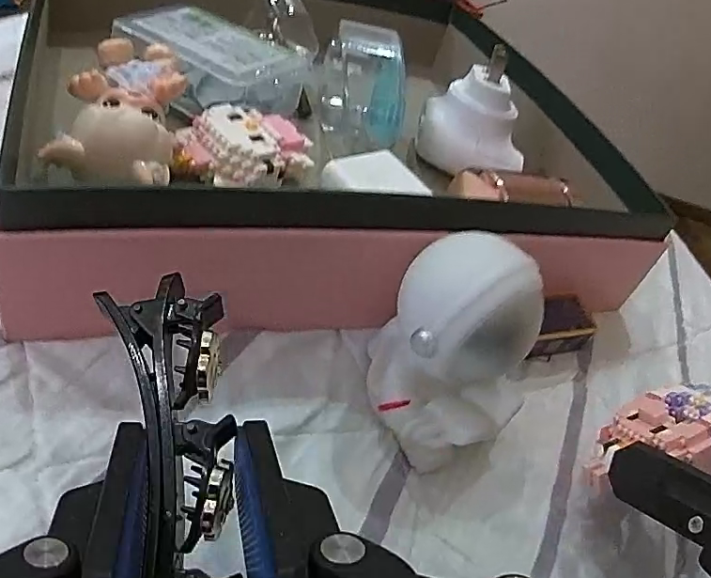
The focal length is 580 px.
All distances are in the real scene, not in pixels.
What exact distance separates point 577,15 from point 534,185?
5.526ft

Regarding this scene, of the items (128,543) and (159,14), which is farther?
(159,14)

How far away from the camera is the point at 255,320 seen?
18.5 cm

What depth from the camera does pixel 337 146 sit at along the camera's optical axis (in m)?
0.282

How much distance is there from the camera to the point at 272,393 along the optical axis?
0.175 meters

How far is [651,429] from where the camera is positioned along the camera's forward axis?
0.548 ft

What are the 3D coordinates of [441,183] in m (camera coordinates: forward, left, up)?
(0.291, -0.045, 0.052)

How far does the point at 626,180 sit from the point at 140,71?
0.236 m

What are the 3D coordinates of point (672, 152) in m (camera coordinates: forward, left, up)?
(2.114, -1.367, 0.538)

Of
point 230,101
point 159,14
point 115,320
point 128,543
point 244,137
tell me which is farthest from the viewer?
point 159,14

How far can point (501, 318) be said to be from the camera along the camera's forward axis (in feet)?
0.507

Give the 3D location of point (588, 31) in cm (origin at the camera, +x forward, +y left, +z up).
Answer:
(162.1, -79.6, 78.7)

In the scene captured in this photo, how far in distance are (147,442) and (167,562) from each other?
0.079ft

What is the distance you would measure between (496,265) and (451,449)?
0.058 metres

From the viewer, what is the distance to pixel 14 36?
0.279 metres

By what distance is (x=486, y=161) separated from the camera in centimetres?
27.7

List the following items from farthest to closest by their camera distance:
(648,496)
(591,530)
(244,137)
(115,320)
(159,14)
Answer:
(159,14) → (244,137) → (591,530) → (648,496) → (115,320)

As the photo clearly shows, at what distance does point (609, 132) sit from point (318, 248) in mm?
2105

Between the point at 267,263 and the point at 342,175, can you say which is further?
the point at 342,175

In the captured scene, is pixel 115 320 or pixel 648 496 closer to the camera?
pixel 115 320

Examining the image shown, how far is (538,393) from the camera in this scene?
220mm

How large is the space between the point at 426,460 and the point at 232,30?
0.224m

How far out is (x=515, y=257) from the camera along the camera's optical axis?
0.161m
